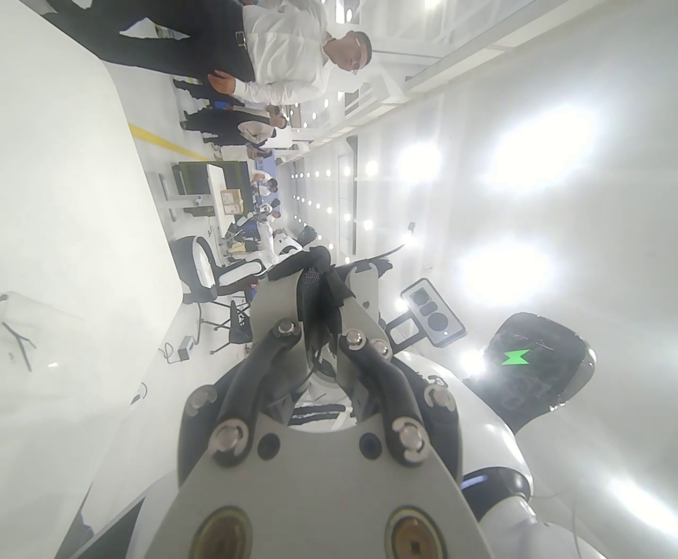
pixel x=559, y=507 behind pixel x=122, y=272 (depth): 2900 millimeters
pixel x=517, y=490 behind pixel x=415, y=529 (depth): 317 millimeters
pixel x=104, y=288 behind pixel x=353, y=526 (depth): 363 millimeters
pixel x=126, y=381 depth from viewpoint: 426 millimeters
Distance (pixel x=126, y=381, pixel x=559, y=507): 5643 millimeters
